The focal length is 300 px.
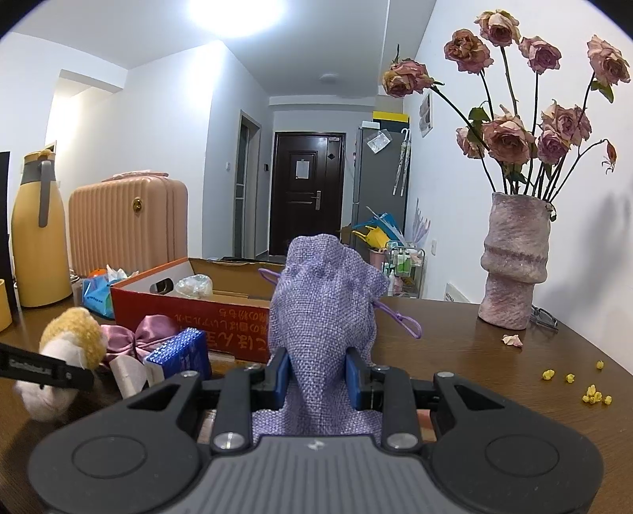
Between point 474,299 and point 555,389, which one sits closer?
point 555,389

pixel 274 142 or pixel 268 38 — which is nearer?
pixel 268 38

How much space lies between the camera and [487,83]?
0.842 metres

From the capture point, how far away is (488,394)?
0.251 feet

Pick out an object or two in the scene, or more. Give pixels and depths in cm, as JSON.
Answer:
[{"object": "lilac burlap drawstring bag", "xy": [325, 300], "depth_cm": 15.5}]

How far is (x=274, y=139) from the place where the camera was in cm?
445.7

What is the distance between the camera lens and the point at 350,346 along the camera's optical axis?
0.150m

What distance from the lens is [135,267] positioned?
1.729 ft

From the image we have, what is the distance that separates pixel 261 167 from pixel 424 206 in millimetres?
2841

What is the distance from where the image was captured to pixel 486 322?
486 mm

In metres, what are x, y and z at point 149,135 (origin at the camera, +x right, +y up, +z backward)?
(-1.805, 1.616, -2.508)

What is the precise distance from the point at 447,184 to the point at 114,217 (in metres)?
1.629

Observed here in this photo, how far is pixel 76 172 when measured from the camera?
8.852 feet

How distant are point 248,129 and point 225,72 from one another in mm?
1166

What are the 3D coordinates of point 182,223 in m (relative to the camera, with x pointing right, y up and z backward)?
(-0.304, 0.139, -0.611)

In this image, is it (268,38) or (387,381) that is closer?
(387,381)

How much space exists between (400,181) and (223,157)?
1932mm

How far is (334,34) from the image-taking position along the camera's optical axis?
6.976ft
